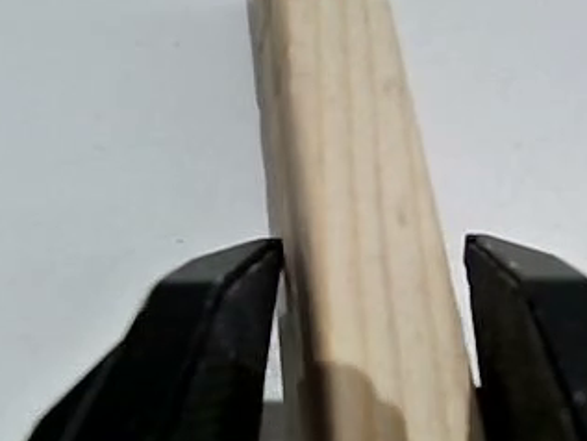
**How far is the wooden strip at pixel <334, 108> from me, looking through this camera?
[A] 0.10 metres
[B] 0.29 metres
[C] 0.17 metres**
[A] 0.10 metres

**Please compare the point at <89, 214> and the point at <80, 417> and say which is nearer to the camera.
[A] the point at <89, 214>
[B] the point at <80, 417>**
[B] the point at <80, 417>

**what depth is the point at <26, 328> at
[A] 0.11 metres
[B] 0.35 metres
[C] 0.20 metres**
[A] 0.11 metres

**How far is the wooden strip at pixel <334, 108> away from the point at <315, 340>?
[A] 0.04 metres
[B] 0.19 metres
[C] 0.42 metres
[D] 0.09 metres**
[A] 0.04 metres

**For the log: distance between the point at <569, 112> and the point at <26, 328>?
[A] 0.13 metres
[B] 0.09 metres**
[A] 0.13 metres

